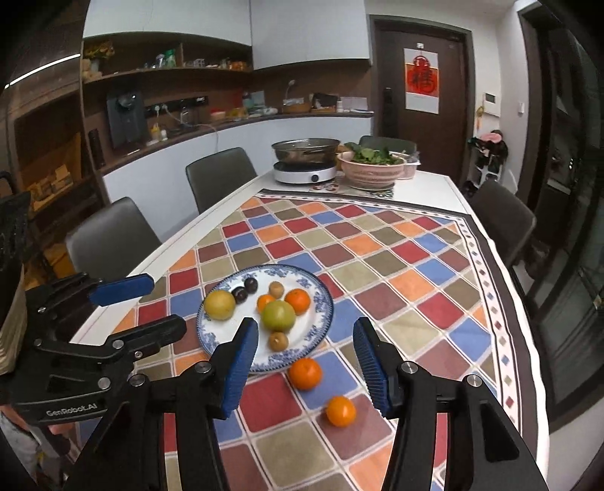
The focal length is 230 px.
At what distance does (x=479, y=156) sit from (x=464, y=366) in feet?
6.798

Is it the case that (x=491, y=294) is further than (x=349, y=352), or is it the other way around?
(x=491, y=294)

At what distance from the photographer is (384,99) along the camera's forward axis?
1745 millimetres

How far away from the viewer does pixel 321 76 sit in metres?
1.640

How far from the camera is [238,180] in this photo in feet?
3.291

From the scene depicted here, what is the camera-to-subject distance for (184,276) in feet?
1.461

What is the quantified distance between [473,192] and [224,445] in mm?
2282

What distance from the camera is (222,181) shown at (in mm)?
938

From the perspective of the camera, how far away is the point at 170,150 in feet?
3.181

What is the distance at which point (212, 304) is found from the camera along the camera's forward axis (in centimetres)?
32.2

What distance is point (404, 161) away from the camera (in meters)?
0.707

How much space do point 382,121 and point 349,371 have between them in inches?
89.62

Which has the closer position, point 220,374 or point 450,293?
point 220,374

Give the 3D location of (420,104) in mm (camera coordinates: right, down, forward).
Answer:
(1093, -1482, 1643)

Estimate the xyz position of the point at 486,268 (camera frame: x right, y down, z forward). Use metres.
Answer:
(0.399, 0.019, 0.401)

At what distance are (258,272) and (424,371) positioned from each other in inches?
14.81

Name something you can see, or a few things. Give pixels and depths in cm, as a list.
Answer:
- cooker (306, 166): 78.7 cm

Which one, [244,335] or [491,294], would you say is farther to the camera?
[491,294]
